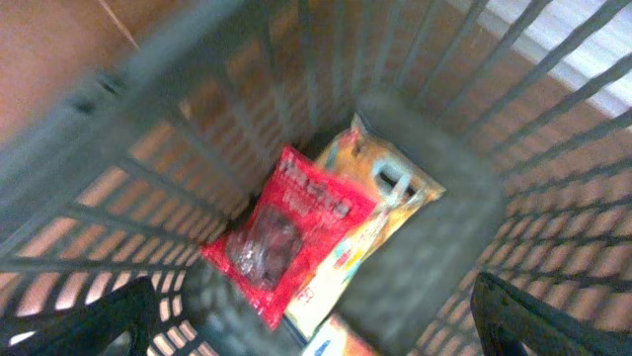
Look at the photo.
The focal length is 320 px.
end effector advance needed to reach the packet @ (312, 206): 206 mm.
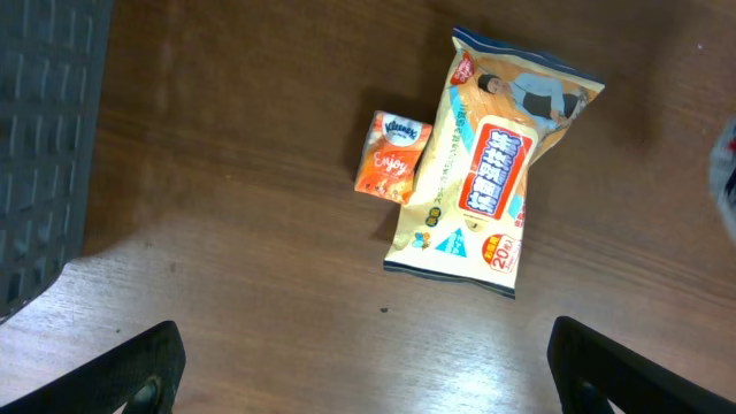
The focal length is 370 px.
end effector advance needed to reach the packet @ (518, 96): 245 mm.
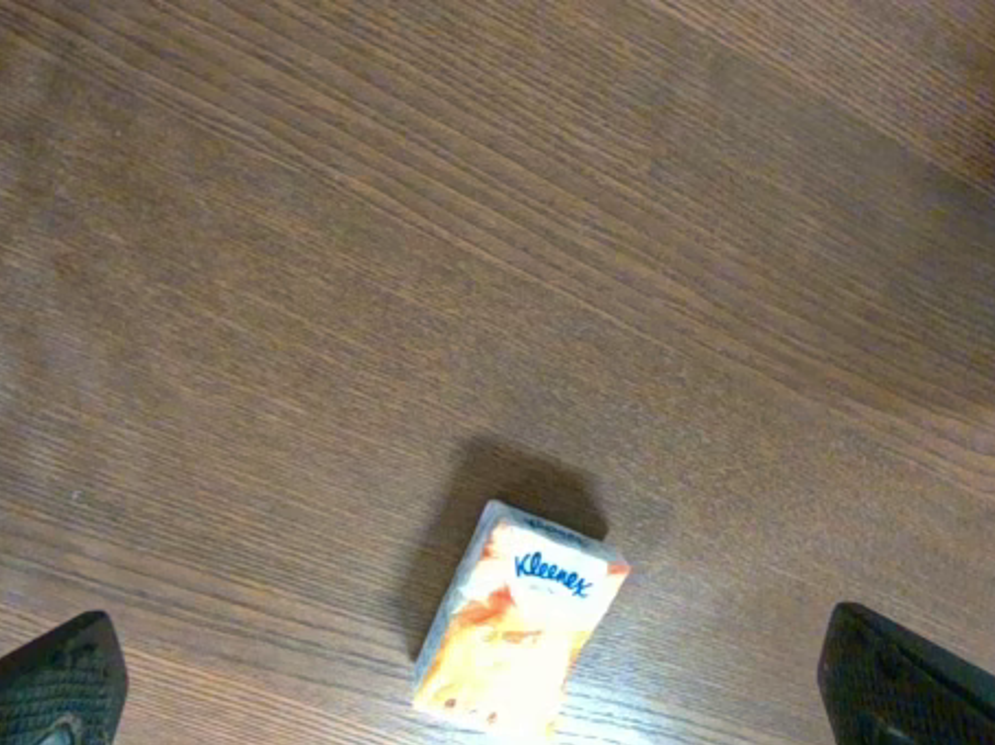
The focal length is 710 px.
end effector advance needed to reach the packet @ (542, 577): 116 mm.
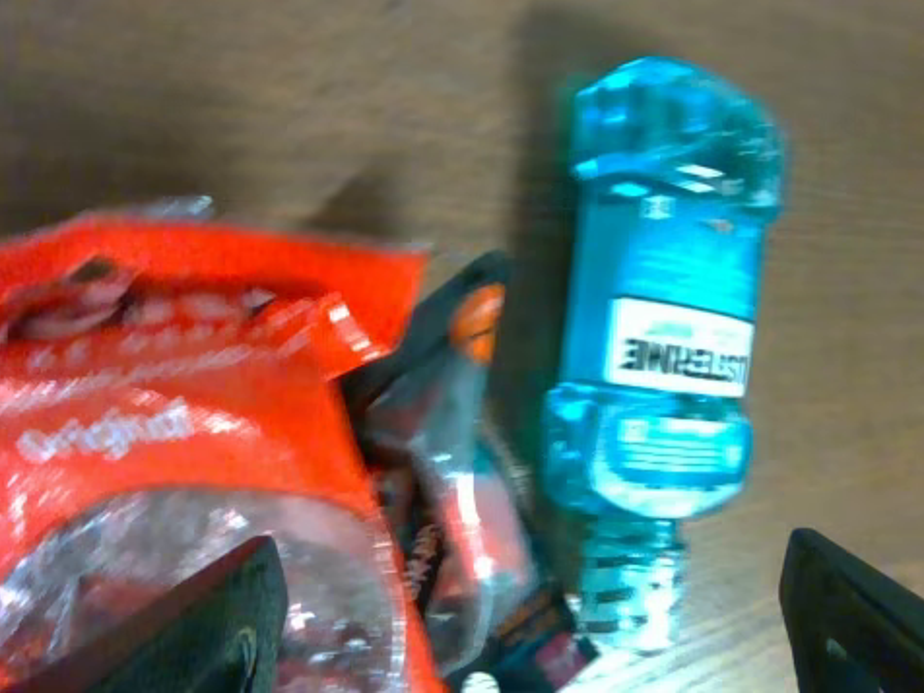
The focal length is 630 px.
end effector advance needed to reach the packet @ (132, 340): 24 mm.
